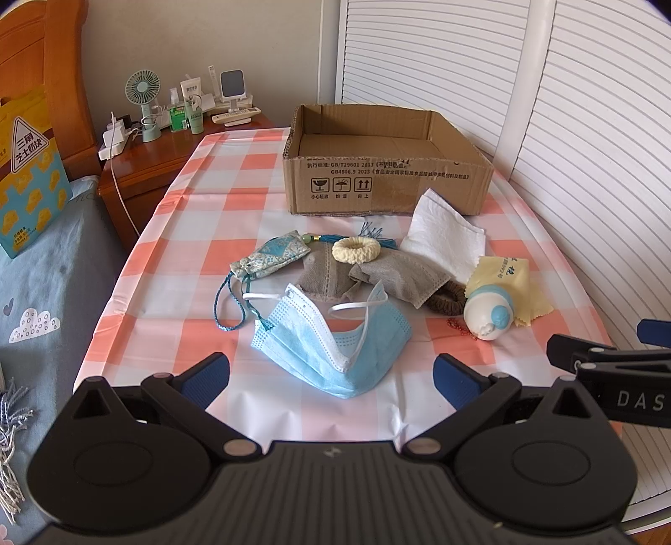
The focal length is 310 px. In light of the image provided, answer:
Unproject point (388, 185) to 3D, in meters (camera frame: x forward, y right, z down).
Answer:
(0.346, 0.065, -0.112)

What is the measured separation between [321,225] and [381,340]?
0.595ft

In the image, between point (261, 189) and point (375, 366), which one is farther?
point (261, 189)

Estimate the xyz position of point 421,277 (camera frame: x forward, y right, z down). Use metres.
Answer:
(0.275, 0.080, -0.004)

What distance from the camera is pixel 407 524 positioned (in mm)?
39

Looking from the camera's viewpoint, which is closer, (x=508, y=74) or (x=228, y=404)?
(x=228, y=404)

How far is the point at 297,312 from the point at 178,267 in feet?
0.552

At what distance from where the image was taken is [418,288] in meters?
0.266

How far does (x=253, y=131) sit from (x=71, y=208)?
47.8 centimetres

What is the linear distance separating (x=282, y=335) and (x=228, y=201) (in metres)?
0.239

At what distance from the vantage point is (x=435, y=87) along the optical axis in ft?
2.078

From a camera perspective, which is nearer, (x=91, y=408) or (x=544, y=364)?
(x=91, y=408)

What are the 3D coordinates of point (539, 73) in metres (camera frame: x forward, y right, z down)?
(0.355, 0.353, -0.354)

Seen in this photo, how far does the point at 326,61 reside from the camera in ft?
3.107

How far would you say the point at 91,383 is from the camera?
0.234 feet

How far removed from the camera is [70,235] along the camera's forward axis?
0.478m

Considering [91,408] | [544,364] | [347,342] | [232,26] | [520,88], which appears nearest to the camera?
[91,408]

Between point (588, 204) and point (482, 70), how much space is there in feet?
1.164

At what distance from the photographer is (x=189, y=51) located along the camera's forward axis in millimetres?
725

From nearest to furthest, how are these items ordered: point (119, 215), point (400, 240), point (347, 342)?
point (347, 342) → point (400, 240) → point (119, 215)

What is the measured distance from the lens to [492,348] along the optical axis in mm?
248

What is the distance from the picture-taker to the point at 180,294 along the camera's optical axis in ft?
0.947

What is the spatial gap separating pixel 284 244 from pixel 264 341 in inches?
4.00
